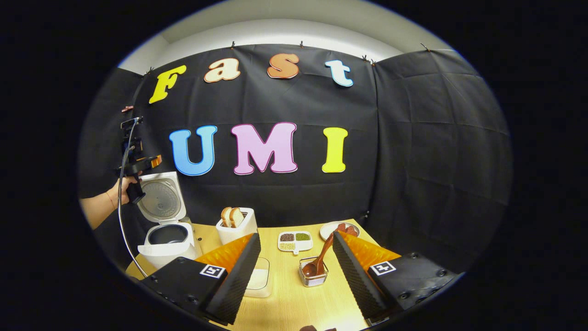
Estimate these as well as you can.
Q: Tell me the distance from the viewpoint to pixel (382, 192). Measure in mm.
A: 863
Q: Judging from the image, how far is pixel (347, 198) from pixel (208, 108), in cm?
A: 105.4
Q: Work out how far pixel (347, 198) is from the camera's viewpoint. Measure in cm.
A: 88.3
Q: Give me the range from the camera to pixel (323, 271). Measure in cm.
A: 32.3
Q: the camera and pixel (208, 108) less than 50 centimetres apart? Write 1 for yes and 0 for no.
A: 0
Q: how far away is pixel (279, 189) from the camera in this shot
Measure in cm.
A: 80.9
